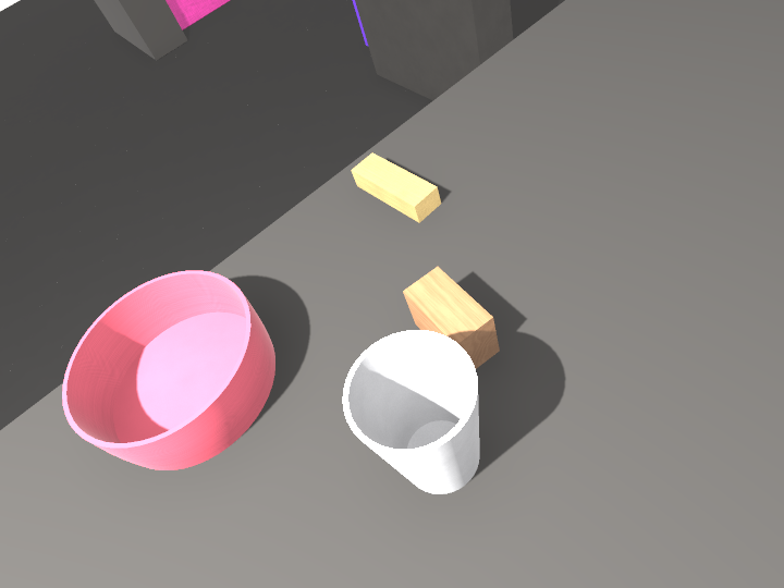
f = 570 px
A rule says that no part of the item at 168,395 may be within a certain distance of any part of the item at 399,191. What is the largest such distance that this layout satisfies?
5.6 inches
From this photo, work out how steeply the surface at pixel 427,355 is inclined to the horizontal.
83°
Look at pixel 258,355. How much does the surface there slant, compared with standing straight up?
2°
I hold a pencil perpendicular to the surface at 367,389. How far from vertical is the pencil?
83°
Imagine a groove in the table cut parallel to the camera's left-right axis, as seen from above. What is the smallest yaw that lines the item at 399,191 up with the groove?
47°
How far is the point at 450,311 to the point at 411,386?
2.2 inches
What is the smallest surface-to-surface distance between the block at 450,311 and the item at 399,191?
3.2 inches
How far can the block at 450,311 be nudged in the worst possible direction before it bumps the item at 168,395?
4.0 inches
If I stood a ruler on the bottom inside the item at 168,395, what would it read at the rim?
1.8 inches
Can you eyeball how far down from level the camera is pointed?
51°
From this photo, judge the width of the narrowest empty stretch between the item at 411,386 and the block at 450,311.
1.0 inches
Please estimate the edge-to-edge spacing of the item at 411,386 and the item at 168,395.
3.8 inches
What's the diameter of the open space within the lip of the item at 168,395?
5.0 inches
